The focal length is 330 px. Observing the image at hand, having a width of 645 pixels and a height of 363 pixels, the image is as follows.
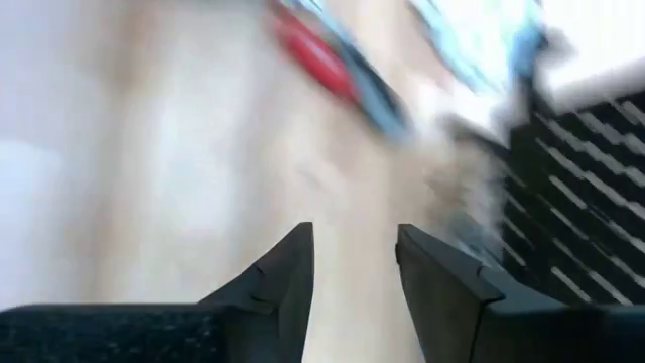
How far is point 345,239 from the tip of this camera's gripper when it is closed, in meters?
0.15

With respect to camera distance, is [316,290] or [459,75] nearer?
[316,290]

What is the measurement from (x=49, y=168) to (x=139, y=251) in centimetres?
6.4

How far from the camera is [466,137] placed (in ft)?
1.12

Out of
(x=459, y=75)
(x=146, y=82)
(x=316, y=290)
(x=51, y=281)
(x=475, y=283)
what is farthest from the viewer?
(x=459, y=75)

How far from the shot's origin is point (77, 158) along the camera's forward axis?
0.592 ft

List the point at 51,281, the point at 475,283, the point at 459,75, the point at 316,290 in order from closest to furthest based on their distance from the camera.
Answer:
the point at 475,283 < the point at 51,281 < the point at 316,290 < the point at 459,75

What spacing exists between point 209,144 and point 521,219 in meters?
0.28

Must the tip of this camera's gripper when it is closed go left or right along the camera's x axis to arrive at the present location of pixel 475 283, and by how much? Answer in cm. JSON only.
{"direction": "right", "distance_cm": 1.9}

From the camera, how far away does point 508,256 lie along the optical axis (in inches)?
11.98

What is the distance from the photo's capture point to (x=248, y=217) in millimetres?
222

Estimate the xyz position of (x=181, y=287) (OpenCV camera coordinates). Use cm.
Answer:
(-8.8, 6.3, 19.6)

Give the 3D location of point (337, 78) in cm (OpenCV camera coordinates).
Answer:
(0.7, -8.4, 26.0)

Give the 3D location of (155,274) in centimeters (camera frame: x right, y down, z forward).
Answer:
(-10.1, 5.4, 19.1)

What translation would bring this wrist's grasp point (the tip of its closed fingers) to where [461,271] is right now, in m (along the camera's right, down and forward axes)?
(0.019, 0.001, -0.038)

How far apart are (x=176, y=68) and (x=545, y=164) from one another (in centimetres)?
30.6

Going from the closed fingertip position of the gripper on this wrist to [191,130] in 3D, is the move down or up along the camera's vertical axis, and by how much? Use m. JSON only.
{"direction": "up", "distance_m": 0.053}

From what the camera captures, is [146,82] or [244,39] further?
[244,39]

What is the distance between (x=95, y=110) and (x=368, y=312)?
0.758 ft

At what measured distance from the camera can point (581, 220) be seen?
0.26 meters

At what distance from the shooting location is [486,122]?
1.190ft

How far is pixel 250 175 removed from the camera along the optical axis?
0.744 feet

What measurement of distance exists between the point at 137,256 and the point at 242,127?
10.4cm

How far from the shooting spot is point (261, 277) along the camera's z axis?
2.63 inches

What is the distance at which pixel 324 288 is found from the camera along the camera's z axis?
24.1 cm

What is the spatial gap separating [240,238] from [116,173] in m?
0.08

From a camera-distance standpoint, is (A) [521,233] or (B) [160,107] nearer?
(B) [160,107]
